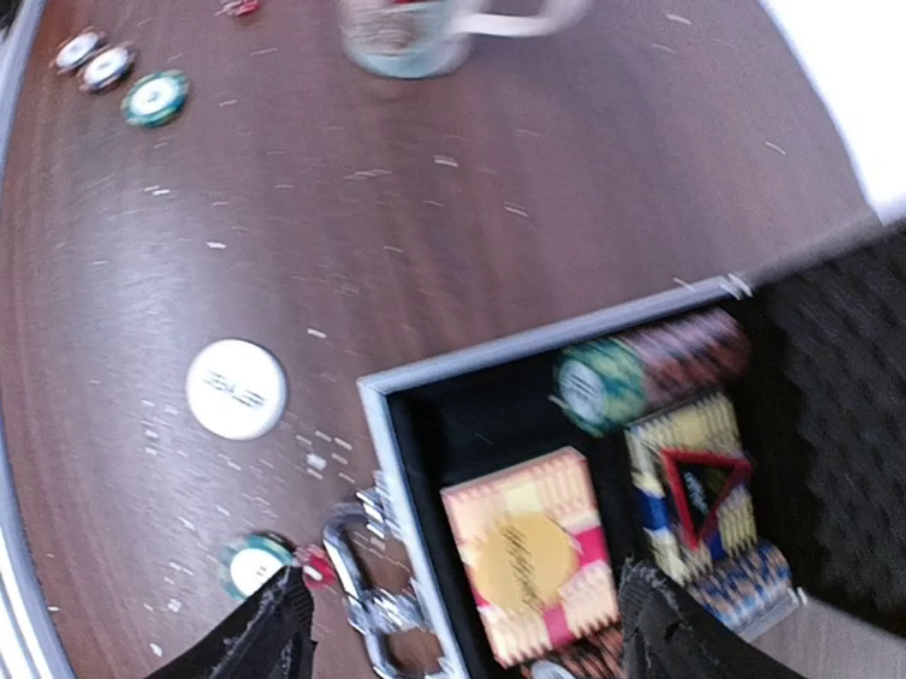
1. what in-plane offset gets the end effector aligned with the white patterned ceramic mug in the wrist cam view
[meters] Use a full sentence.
Before approaching the white patterned ceramic mug, the arm must first move 0.034 meters left and 0.143 meters up.
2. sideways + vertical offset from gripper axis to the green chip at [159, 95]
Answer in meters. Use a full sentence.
Aligning the claw with the green chip at [159, 95] in gripper coordinates takes 0.183 meters left and 0.129 meters up.
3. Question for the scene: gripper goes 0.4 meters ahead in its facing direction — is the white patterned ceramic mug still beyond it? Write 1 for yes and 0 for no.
0
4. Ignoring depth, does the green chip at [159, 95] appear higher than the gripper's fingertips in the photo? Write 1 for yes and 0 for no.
1.
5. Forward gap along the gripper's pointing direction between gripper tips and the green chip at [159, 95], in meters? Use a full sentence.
The remaining forward travel before the fingers are even with the green chip at [159, 95] is 0.200 meters.
